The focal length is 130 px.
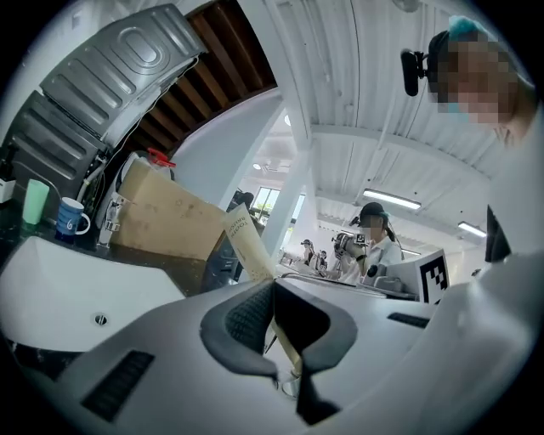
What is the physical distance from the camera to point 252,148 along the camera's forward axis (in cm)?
103.1

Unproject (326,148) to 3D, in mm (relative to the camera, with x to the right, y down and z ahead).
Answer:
(924, -1179, 1934)

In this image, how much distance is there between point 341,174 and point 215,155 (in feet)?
7.635

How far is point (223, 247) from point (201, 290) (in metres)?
0.825

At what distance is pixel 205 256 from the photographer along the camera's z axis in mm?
680

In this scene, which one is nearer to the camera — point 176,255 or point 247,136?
point 176,255

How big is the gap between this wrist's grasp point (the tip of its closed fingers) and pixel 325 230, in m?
4.011

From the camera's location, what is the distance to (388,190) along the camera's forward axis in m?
2.054

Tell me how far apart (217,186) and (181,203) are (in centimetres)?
55.7

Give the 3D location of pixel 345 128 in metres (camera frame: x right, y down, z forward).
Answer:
(0.983, -1.198, 1.389)

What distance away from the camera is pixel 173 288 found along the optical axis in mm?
299

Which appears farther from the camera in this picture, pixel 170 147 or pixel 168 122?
pixel 170 147

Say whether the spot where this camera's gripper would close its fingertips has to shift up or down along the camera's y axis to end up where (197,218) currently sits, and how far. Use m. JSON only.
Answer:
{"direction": "up", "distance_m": 0.047}

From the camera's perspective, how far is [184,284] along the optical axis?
34.2cm

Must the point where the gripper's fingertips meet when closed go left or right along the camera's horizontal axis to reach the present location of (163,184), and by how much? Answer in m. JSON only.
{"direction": "left", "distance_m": 0.404}

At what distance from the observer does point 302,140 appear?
1.699 metres

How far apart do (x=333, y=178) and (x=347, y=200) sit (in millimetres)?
712

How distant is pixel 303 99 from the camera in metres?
1.134

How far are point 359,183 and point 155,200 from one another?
3.033 m

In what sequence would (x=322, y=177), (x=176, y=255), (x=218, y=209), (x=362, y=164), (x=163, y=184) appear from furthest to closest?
(x=322, y=177) → (x=362, y=164) → (x=218, y=209) → (x=176, y=255) → (x=163, y=184)

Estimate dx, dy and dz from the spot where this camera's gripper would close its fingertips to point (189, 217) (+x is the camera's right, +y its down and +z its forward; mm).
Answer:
(-380, -55, 404)

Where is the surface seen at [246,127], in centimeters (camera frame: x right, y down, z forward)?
(-28.0, -96.1, 118.2)

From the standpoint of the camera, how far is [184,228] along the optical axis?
0.508 m

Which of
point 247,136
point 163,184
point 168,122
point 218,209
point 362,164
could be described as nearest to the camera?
point 163,184

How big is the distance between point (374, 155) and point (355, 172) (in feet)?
2.396

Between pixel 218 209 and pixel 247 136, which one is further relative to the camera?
pixel 247 136

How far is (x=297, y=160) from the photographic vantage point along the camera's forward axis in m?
1.836
